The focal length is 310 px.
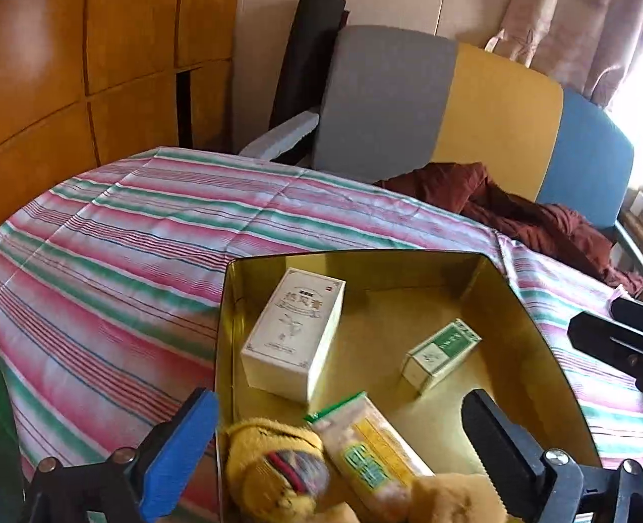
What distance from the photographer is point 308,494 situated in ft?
0.427

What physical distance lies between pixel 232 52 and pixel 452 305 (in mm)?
1341

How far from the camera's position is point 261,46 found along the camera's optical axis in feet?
3.529

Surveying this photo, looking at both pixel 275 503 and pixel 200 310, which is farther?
pixel 200 310

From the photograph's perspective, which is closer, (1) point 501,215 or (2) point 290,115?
(1) point 501,215

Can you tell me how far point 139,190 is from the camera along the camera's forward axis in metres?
0.474

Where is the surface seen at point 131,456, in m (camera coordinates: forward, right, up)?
(0.062, -0.055, -0.051)

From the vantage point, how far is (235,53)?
1.112m

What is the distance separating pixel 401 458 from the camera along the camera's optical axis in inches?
6.72

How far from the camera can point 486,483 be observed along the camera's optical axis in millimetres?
129

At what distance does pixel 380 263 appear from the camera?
30.6cm

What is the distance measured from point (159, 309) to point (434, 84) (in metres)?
0.933

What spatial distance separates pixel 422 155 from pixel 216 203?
2.297 ft

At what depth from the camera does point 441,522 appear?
0.370 ft

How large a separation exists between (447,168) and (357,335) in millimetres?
458

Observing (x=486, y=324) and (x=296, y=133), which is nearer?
(x=486, y=324)

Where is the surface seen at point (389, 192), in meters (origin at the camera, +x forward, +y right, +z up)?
(0.506, 0.112, 0.118)

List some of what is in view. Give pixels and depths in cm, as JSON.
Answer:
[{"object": "striped tabletop", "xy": [139, 230], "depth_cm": 38.5}, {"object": "shiny gold metal tin", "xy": [513, 304], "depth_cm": 26.6}, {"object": "white carton", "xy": [291, 336], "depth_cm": 21.3}, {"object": "small green-white box", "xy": [440, 354], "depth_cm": 23.2}, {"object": "yellow packet", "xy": [371, 458], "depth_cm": 17.0}]
